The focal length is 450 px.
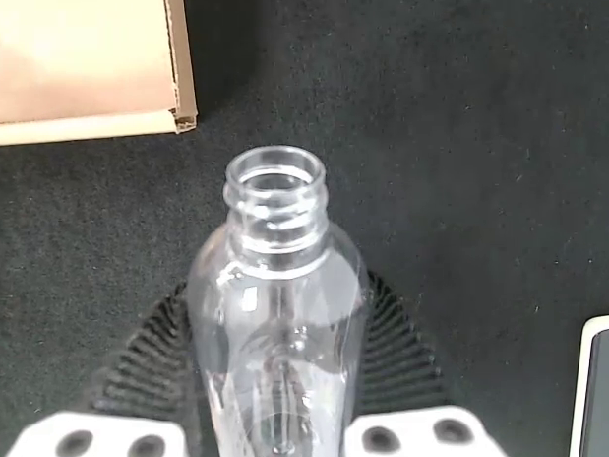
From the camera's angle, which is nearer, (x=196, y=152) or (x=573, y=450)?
(x=196, y=152)

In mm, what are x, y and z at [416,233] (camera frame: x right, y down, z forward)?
(56, 3, 223)

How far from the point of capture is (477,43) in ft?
0.66

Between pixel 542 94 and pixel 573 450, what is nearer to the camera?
pixel 542 94

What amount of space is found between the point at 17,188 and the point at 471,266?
221mm

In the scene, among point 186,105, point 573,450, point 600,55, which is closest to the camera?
point 186,105

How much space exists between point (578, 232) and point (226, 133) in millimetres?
183

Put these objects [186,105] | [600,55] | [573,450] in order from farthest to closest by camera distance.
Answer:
[573,450] → [600,55] → [186,105]

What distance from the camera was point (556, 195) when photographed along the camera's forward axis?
224 millimetres

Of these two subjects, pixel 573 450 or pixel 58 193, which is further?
pixel 573 450

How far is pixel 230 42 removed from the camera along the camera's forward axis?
0.633ft

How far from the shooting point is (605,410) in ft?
0.84

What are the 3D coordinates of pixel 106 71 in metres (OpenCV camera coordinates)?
(-0.084, -0.067, 0.190)

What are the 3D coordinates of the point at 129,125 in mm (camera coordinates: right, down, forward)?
(-58, -34, 147)

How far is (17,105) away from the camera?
0.19m

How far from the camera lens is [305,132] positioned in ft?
0.67

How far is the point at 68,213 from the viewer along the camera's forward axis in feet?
0.68

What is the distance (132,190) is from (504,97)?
0.582 feet

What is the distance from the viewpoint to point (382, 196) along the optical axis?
0.22 m

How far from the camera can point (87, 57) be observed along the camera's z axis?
0.615ft

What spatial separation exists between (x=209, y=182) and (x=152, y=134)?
0.03 meters

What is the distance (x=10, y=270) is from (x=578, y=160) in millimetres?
278

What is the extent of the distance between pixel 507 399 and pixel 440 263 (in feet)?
0.31
